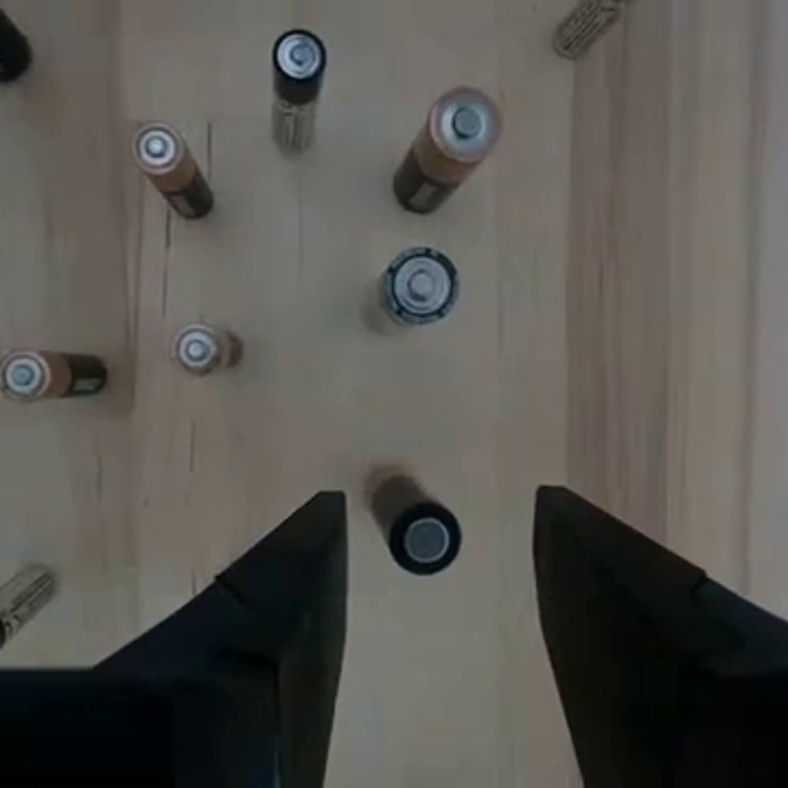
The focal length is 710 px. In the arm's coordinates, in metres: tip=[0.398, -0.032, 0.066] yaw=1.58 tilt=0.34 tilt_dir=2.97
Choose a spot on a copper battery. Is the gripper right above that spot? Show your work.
Copper battery: at (165, 160)
Spot straight below the gripper: (406, 496)
Error right in the image ~ -0.044 m
Error up in the image ~ 0.061 m
Image right, in the arm's axes = (cos(yaw), sin(yaw)) = (cos(1.58), sin(1.58)) = (-0.009, 1.000)
Image up, in the arm's axes = (-sin(yaw), cos(yaw)) = (-1.000, -0.009)
Move = error right * image right + error up * image up = -0.044 * (-0.009, 1.000) + 0.061 * (-1.000, -0.009) = (-0.061, -0.045) m
Target = tip + move = (0.398, -0.032) + (-0.061, -0.045) = (0.337, -0.077) m
Distance to move = sqrt((-0.061)**2 + (-0.045)**2) = 0.076 m
Lined up (within 0.02 m)? 0.076 >= 0.02, so no
